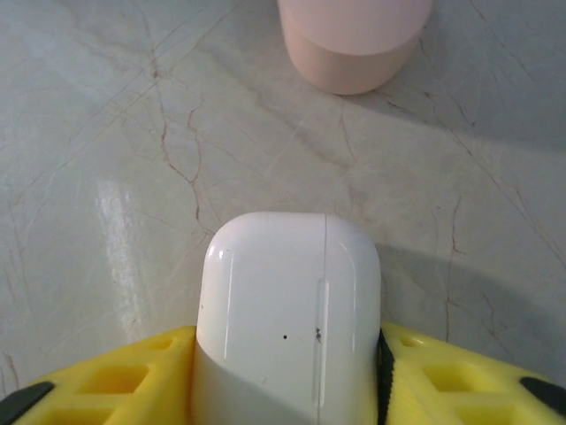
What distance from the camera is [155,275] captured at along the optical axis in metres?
0.101

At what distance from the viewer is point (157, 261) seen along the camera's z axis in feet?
0.335

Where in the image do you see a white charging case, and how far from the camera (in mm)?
(287, 301), 78 mm

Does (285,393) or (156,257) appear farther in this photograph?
(156,257)

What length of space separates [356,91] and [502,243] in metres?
0.062

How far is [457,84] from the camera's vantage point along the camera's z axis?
11.1 cm

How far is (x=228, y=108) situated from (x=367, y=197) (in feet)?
0.171

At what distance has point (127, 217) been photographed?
0.105 metres

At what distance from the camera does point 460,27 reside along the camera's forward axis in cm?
11.5

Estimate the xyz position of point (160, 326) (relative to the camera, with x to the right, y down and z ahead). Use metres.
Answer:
(-0.034, 0.032, 0.098)

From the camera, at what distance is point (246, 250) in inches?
3.23

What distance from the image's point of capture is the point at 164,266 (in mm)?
102

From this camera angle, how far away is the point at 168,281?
0.101 m

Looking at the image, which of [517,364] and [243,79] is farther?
[243,79]

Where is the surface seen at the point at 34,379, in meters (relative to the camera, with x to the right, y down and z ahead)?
(-0.068, 0.046, 0.096)

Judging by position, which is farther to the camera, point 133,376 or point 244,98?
point 244,98

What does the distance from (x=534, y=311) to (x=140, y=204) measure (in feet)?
0.386

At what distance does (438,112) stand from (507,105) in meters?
0.022
